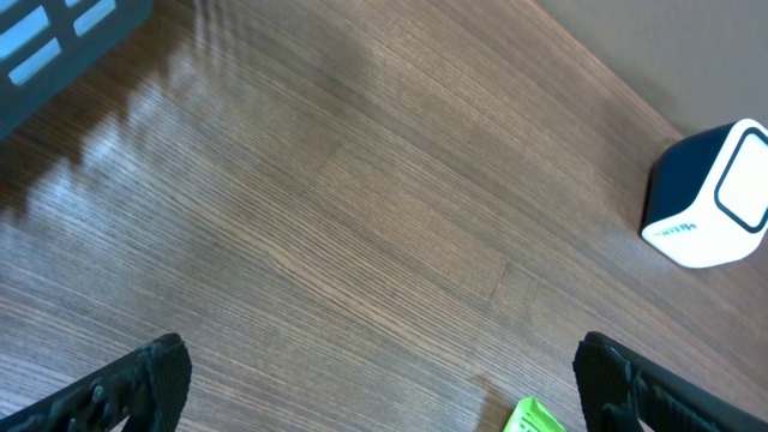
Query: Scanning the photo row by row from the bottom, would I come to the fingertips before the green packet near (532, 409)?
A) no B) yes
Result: A
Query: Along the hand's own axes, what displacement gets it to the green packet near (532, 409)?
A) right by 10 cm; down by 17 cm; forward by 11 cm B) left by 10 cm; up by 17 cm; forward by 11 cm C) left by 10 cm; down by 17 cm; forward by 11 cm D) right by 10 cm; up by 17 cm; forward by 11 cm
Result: A
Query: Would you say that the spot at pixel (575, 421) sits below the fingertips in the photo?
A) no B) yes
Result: B
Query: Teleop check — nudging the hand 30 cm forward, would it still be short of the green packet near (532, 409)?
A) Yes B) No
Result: B
